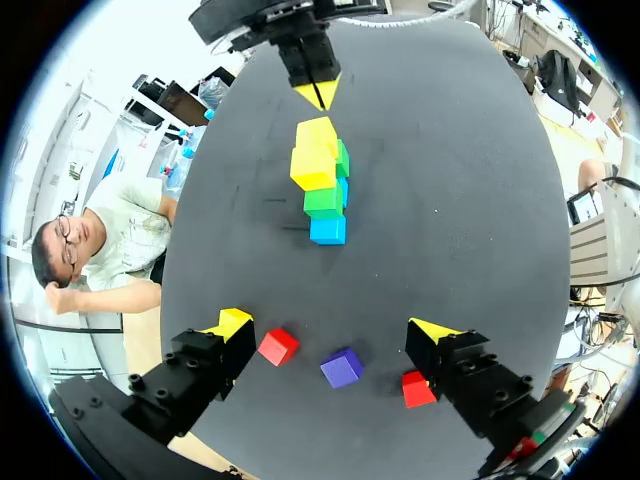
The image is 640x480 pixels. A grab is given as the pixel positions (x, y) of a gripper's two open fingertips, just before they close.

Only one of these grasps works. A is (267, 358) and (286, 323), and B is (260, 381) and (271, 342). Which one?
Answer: A

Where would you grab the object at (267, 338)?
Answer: [[266, 332], [300, 359]]

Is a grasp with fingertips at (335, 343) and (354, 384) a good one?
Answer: Yes

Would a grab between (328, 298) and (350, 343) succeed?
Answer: No

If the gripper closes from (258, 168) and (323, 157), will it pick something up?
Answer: No

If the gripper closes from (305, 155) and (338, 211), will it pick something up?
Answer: No

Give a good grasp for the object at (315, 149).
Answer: [[285, 178], [361, 174]]

